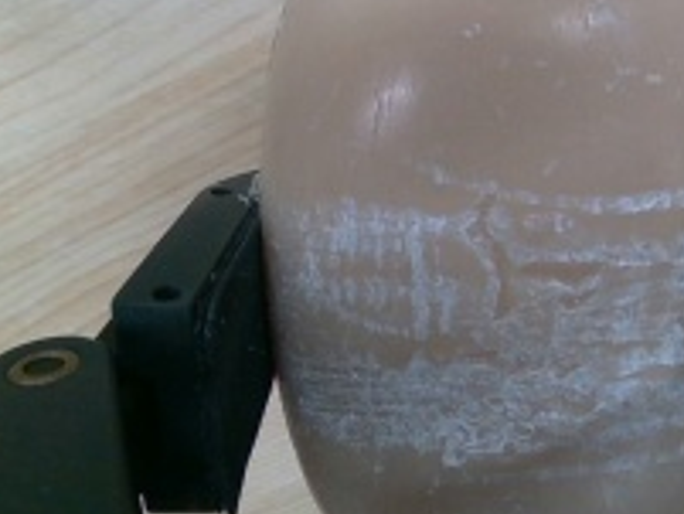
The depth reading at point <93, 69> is 139mm.
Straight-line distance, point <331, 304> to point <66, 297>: 104mm.
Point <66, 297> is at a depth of 160mm.
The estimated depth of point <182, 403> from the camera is 72mm.
